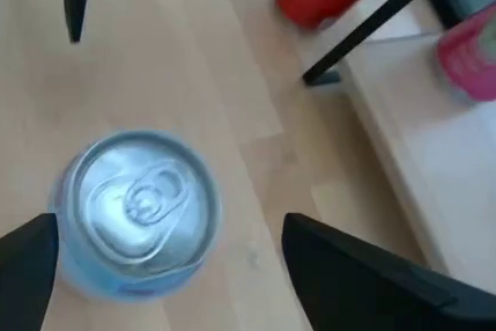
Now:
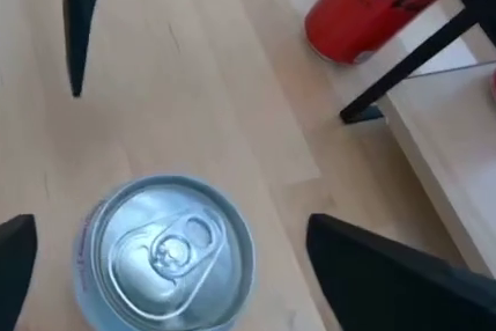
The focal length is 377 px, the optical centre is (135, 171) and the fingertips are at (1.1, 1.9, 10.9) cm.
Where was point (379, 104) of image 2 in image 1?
[338, 69]
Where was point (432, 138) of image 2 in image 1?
[382, 100]
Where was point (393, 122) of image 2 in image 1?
[349, 86]
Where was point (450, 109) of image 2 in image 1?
[398, 75]
